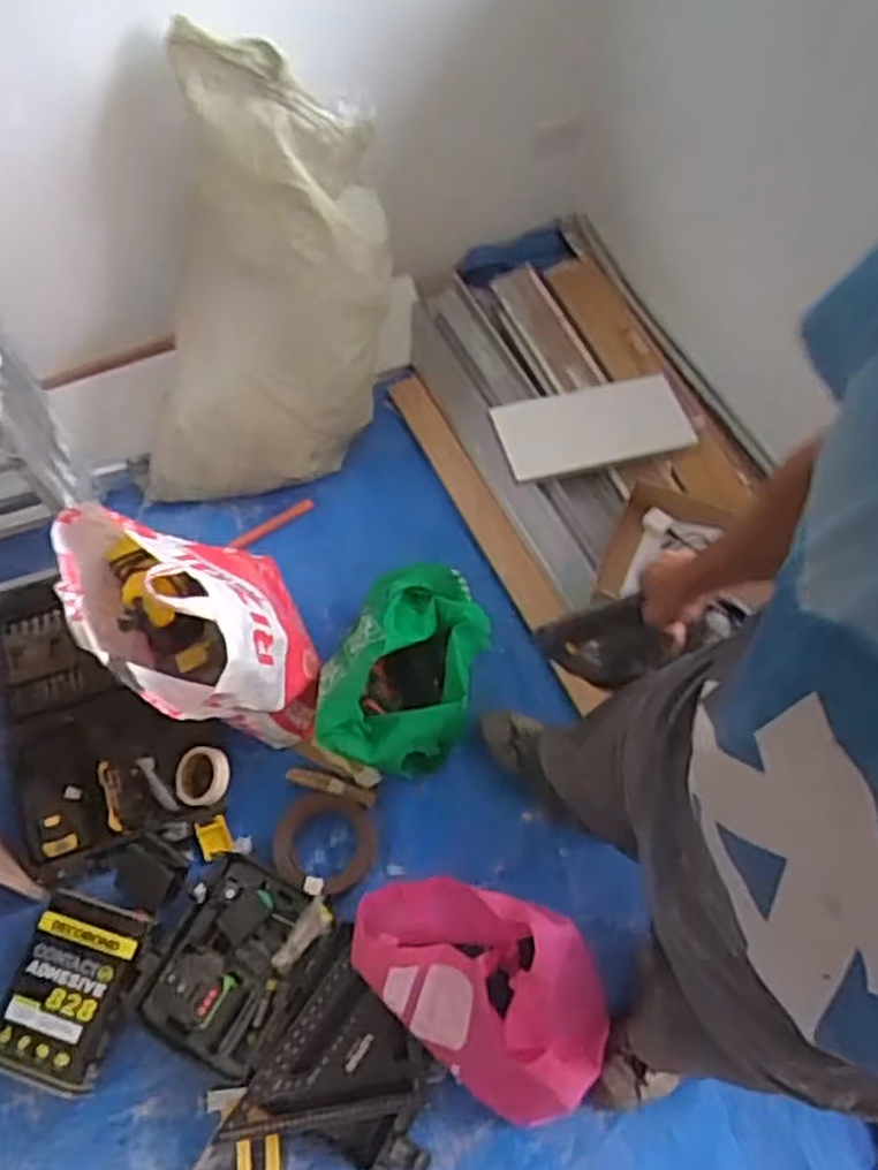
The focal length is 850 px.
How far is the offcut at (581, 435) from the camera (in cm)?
160.3
